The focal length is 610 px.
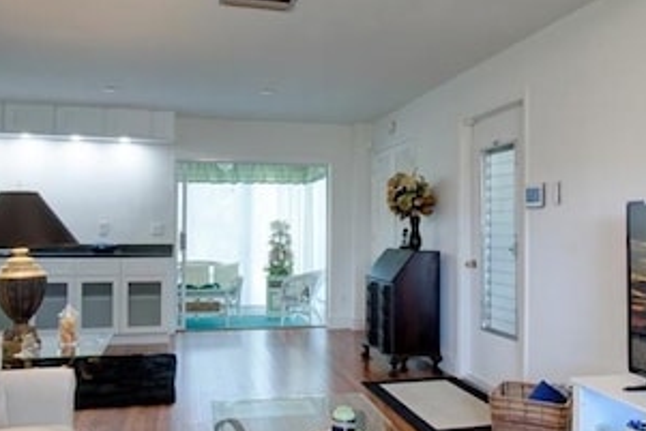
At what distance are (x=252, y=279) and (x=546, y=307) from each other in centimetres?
553

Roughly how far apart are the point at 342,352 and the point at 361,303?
4.98 ft

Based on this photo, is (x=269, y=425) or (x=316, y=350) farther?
(x=316, y=350)

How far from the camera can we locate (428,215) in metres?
5.38

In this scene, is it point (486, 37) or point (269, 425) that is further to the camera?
point (486, 37)

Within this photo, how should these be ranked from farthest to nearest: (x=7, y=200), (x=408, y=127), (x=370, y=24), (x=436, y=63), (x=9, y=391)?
1. (x=408, y=127)
2. (x=436, y=63)
3. (x=370, y=24)
4. (x=7, y=200)
5. (x=9, y=391)

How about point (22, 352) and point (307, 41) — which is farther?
point (307, 41)

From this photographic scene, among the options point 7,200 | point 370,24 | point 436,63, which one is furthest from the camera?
point 436,63

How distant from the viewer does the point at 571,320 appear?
11.0 feet

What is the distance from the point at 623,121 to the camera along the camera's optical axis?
2.98 m

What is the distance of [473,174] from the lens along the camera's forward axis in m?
4.68

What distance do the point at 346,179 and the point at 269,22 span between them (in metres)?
3.83

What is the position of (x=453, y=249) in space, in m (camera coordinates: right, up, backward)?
(1.07, -0.28, -4.92)

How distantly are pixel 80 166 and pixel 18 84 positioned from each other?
1.30 m

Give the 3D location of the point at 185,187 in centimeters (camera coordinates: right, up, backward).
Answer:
(-157, 31, -704)

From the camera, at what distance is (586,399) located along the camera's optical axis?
264 cm

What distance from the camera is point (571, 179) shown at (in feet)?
11.0

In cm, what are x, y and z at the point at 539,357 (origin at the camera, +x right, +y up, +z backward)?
(132, -86, -366)

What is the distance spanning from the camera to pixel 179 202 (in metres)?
6.92

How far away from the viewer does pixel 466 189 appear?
15.5 ft

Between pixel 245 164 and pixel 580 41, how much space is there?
4.50m

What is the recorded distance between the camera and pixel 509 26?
3649 mm

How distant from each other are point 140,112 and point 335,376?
3.41m
